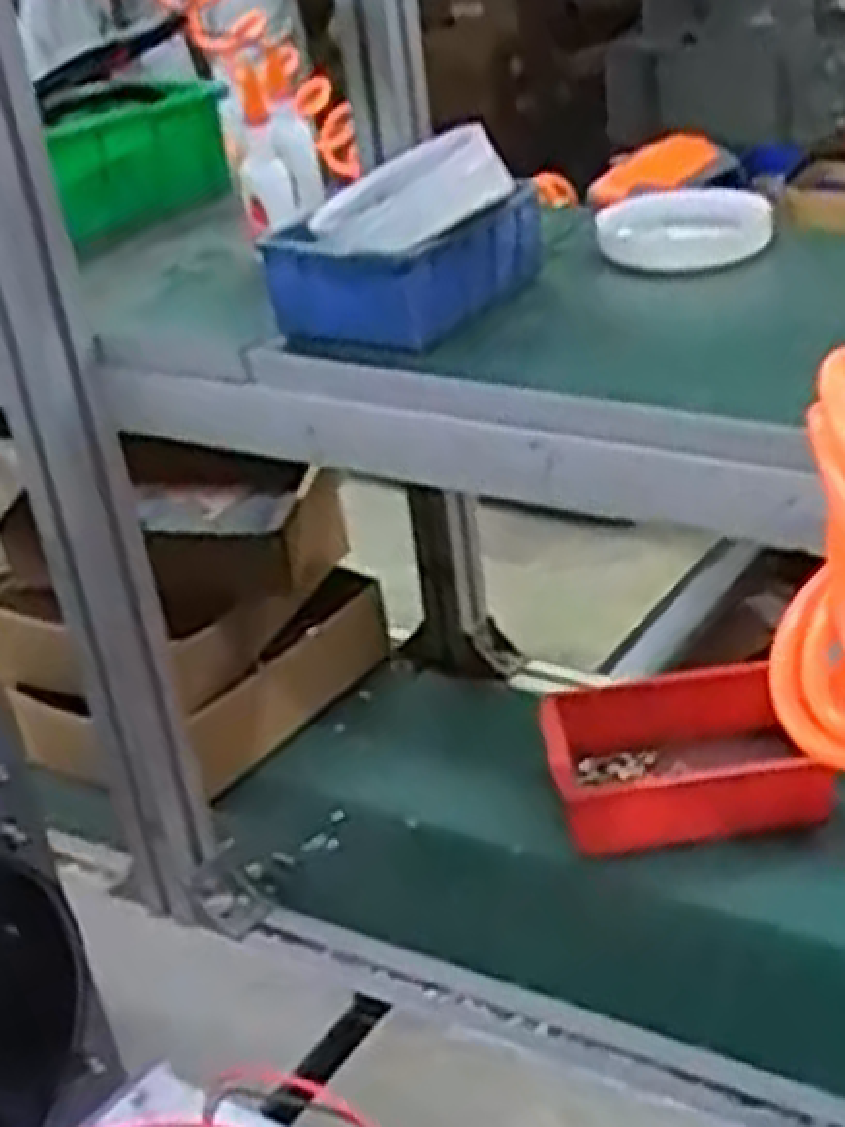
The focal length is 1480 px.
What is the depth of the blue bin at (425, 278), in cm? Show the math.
Edge pixels: (270, 304), (542, 251)
Physical span ≈ 15.0 cm
Apparent span = sqrt((542 - 270)^2 + (304 - 251)^2) = 277 px
Depth = focal length * physical span / apparent span = 1480 * 15.0 / 277 = 80.1 cm
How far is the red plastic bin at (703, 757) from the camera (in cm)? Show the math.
Edge pixels: (563, 811), (833, 772)
Physical span ≈ 19.6 cm
Apparent span = sqrt((833 - 563)^2 + (811 - 772)^2) = 273 px
Depth = focal length * physical span / apparent span = 1480 * 19.6 / 273 = 106.3 cm
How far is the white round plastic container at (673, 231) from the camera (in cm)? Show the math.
Edge pixels: (595, 239), (775, 222)
Physical span ≈ 10.8 cm
Apparent span = sqrt((775 - 595)^2 + (239 - 222)^2) = 181 px
Depth = focal length * physical span / apparent span = 1480 * 10.8 / 181 = 88.3 cm
